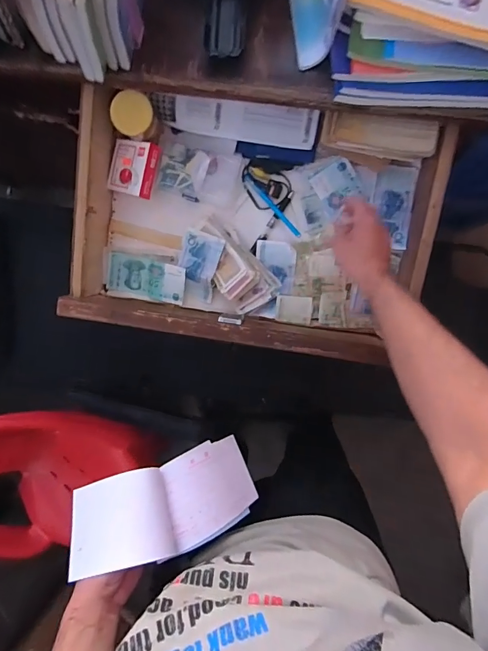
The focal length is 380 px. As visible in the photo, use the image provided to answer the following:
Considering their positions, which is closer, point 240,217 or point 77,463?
point 240,217

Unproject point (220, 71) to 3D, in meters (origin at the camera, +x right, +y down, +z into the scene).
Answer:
(-0.032, -0.342, 0.508)

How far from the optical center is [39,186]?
53.91 inches

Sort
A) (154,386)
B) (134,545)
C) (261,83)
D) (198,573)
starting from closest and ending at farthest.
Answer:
(198,573), (134,545), (261,83), (154,386)

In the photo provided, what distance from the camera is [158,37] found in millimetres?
512

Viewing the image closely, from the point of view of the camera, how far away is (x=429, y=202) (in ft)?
1.911

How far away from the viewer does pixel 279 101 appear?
51.0 cm

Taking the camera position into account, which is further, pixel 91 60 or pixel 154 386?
pixel 154 386

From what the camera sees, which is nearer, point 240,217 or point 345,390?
point 240,217

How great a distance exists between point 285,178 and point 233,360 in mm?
895

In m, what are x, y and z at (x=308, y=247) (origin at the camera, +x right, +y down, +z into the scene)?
(0.113, -0.136, 0.661)

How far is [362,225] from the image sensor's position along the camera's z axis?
510mm

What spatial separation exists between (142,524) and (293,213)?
1.730ft

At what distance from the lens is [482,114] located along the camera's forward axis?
508mm

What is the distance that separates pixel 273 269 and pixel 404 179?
26.7 centimetres

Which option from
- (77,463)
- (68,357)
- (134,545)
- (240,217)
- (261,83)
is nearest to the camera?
(134,545)

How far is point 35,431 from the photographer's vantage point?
1.027 meters

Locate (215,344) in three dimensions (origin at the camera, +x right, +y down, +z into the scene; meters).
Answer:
(-0.111, 0.072, 1.466)

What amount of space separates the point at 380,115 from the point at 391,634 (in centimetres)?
59.2

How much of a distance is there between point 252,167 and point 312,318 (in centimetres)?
28.9

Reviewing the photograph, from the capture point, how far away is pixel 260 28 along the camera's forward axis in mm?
508

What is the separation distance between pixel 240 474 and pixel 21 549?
0.922 m

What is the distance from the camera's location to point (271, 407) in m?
1.412
